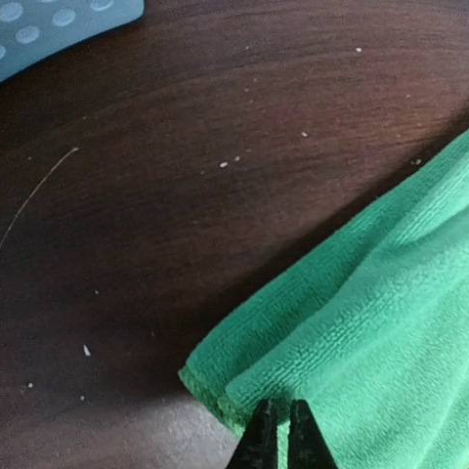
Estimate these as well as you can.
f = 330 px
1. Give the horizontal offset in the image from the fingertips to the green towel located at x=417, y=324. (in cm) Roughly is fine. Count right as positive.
+5
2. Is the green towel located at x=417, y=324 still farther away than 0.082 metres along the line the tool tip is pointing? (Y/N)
N.
